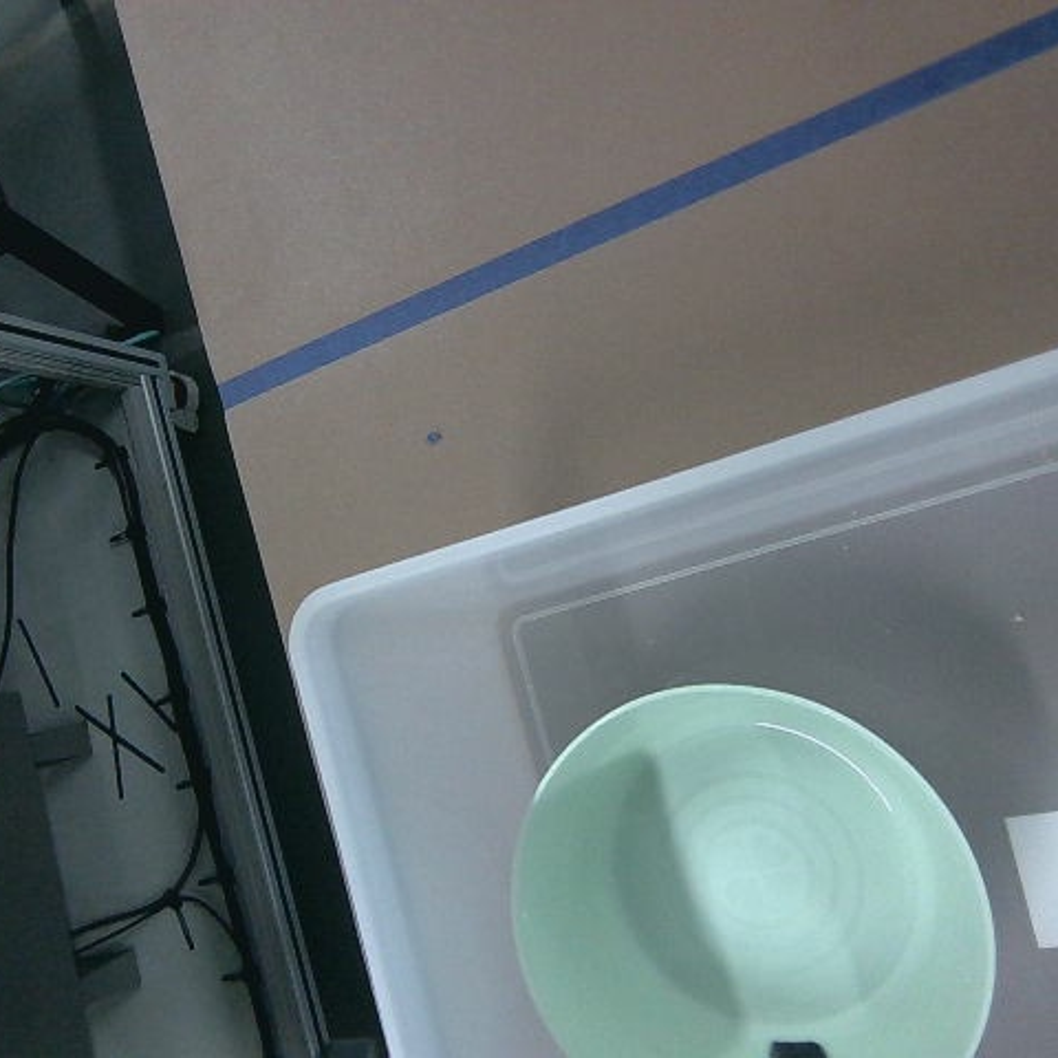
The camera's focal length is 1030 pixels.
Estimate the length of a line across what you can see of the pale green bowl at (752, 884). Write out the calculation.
True span ≈ 11.9 cm
Opposite edges: (514, 871), (979, 871)
Apparent span = 979 - 514 = 465 px
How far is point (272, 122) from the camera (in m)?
0.370
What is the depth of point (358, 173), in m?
0.357
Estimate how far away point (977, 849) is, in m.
0.279
